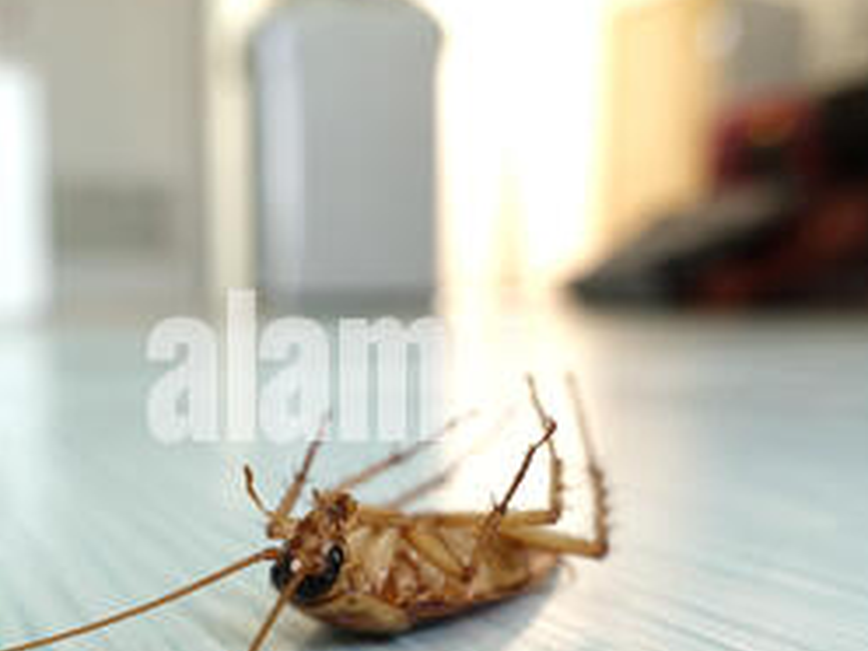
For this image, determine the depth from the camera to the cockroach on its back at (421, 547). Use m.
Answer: 0.122 m.
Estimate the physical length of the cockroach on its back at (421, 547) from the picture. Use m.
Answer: 0.035 m.
